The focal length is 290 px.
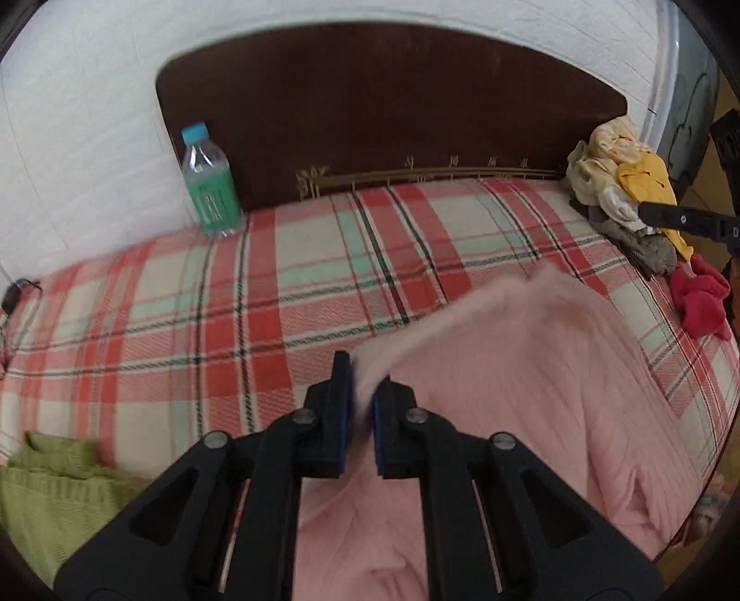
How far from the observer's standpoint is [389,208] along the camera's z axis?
332 millimetres

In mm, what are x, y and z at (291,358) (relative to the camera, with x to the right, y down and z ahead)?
(-54, 53, 222)

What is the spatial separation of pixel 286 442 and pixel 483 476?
55 millimetres

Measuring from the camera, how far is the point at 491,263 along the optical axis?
0.905 feet

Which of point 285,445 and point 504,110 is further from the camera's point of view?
point 504,110

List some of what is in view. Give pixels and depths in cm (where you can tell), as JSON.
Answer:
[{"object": "water bottle", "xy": [207, 180]}, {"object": "dark headboard", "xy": [370, 101], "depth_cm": 28.1}, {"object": "green sweater", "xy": [50, 490]}, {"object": "red garment", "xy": [698, 301]}, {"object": "pink ribbed sweater", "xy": [532, 379], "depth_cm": 16.8}]

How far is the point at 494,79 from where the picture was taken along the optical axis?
269 mm

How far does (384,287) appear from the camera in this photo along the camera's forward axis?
0.261 metres

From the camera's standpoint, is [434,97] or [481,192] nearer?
[434,97]

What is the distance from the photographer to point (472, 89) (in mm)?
281

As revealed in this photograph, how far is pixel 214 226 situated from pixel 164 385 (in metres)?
0.191

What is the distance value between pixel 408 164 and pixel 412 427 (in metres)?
0.357

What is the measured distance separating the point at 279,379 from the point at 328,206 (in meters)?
0.218

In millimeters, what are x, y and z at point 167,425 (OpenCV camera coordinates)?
(-161, 112, 182)

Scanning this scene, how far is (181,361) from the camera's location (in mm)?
219

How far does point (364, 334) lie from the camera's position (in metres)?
0.233

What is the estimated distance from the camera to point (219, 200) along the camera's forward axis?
290 mm

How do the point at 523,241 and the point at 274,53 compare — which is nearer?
the point at 274,53
